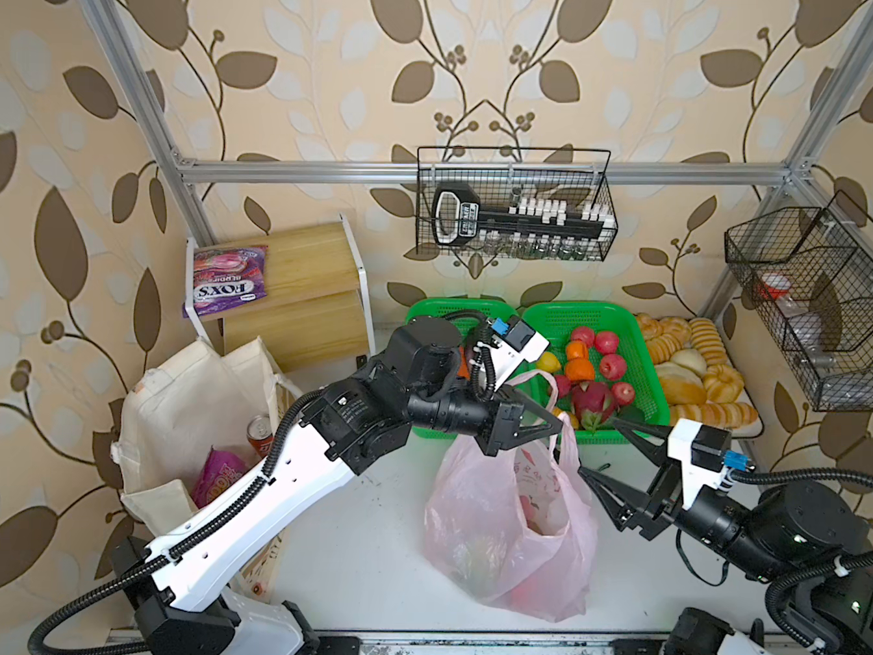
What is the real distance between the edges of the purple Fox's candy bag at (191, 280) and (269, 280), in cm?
12.6
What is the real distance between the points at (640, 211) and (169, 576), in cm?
102.7
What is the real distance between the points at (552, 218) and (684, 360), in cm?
49.6
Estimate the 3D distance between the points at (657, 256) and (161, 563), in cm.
109.7
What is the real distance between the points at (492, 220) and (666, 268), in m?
0.512
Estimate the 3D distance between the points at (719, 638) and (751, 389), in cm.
62.5
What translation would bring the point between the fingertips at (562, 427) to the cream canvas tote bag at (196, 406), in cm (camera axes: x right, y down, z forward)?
-56.2, -0.9, 25.3
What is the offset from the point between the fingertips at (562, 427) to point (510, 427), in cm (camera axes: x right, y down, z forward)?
-6.9, -0.8, -6.4
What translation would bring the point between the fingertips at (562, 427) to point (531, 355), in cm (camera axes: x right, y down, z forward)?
-4.4, -8.4, -4.4
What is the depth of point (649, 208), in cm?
100.2
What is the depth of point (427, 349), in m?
0.452
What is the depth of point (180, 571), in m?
0.395
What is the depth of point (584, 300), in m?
1.205
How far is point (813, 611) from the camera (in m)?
0.429
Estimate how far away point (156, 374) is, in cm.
78.1
